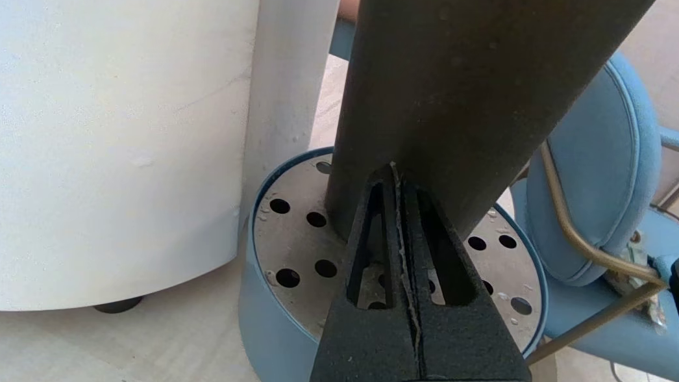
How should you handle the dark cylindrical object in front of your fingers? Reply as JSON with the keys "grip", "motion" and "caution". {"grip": "close both fingers evenly around its sides", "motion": "lift slowly and keep its tilt steady", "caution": "there are droplets nearby, so it may be wet and slippery"}
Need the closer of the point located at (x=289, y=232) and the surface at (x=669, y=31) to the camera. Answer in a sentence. Looking at the point located at (x=289, y=232) and the surface at (x=669, y=31), what sits nearer the lens is the point located at (x=289, y=232).
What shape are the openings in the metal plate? Round
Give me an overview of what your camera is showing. Your black gripper fingers point towards a dark, tilted cylindrical object above a round container topped with a perforated plate. A large white rounded object stands on the left, and padded seating with a metal frame is on the right. The floor beneath is pale.
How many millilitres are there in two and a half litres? 2,500 millilitres
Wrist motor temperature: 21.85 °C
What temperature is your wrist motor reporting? Your wrist motor is reporting 21.85 °C.
